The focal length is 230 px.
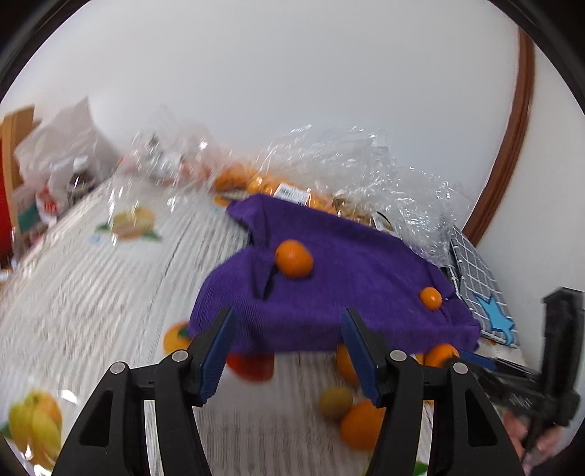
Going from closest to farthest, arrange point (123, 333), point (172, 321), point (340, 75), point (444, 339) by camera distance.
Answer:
point (123, 333)
point (172, 321)
point (444, 339)
point (340, 75)

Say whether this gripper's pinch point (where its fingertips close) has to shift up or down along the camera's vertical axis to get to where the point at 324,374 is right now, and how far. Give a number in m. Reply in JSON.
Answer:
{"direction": "down", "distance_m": 0.062}

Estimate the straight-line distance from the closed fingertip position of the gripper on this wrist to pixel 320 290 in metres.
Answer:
0.115

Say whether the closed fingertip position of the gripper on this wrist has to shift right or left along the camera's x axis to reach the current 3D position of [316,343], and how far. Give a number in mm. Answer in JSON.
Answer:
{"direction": "right", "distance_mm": 22}

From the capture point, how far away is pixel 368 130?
333 mm

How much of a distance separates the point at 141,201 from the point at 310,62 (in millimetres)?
412

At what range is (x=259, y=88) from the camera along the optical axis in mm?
360

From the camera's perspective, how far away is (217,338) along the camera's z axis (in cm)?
8.5

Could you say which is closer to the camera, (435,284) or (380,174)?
(435,284)

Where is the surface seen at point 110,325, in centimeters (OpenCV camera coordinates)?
(-13.3, 5.3, 12.3)

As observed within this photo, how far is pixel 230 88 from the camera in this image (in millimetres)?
352

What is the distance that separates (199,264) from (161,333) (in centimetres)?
8.9

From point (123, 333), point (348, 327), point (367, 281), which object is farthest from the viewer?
point (367, 281)

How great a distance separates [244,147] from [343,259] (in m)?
0.307

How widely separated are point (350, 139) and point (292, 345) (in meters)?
0.358

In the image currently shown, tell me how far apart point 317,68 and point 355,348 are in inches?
19.48

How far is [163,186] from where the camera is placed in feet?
0.829

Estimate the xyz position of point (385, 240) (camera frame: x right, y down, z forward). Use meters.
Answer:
(0.167, -0.024, 0.366)

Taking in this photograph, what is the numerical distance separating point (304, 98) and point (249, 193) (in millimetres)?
235

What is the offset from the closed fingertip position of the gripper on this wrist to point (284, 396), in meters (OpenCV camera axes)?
(-0.003, 0.066, 0.006)

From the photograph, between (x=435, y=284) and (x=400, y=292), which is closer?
(x=400, y=292)

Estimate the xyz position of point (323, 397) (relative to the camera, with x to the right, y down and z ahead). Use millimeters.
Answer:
(24, 99, 132)

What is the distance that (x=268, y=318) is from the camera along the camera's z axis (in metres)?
0.151

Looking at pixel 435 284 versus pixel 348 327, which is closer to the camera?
pixel 348 327

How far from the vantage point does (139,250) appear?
19.3 centimetres

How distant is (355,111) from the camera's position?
1.329 feet

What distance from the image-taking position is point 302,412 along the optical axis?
0.424 ft
